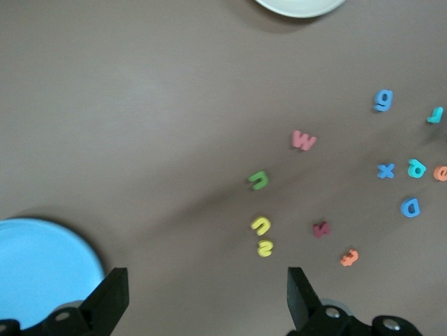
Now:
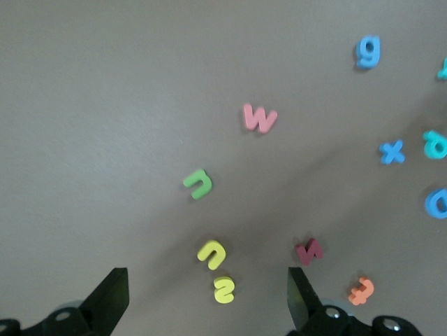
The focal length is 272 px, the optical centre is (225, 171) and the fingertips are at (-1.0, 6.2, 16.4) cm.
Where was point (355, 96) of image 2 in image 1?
[368, 130]
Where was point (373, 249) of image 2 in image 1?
[362, 232]
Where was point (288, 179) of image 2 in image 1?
[316, 182]
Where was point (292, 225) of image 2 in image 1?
[313, 211]
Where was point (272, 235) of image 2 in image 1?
[300, 217]
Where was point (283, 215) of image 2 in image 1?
[309, 205]
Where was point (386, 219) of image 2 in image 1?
[374, 214]
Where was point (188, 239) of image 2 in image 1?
[246, 214]
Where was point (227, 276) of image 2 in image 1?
[269, 239]
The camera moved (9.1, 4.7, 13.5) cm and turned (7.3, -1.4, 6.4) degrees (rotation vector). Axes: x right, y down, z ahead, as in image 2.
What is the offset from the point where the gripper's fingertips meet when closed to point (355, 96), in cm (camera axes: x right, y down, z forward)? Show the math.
Same point in image 1: (368, 130)
Lens distortion: small
Without the rotation = (368, 130) rotated by (-7.3, 1.4, -6.4) degrees = (371, 149)
Parallax in y = 149 − 96 = 53 px
Pixels from centre = 149 − 171 = -22 px
Depth = (focal length × move down − pixels from centre × move ahead) ÷ parallax = (272 × 4.7 − (-22) × 13.5) ÷ 53 = (1278.4 − (-297)) ÷ 53 = 1575.4 ÷ 53 = 29.7 cm
Right of the camera = (x − centre x) × depth ÷ focal length = (355 − 225) × 29.7 ÷ 272 = 14.2 cm
Down from the camera = (y − centre y) × depth ÷ focal length = (96 − 171) × 29.7 ÷ 272 = -8.2 cm
Offset = (right, down, depth) − fingertips = (14.2, -8.2, 29.7) − (-1.0, 6.2, 16.4) = (15.2, -14.4, 13.3) cm
Between the fingers? no
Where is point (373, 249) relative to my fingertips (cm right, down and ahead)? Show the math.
Same point in image 1: (362, 232)
Lens distortion: small
Without the rotation = (362, 232) rotated by (-7.3, 1.4, -6.4) degrees = (384, 254)
Parallax in x = 384 − 373 = 11 px
Pixels from centre = 384 − 225 = 159 px
Depth = (focal length × move right − pixels from centre × move ahead) ÷ parallax = (272 × 9.1 − 159 × 13.5) ÷ 11 = (2475.2 − 2146.5) ÷ 11 = 328.7 ÷ 11 = 29.9 cm
Right of the camera ≈ 16.4 cm
Down from the camera ≈ 8.7 cm
Offset = (right, down, depth) − fingertips = (16.4, 8.7, 29.9) − (-1.0, 6.2, 16.4) = (17.4, 2.5, 13.5) cm
Between the fingers? no
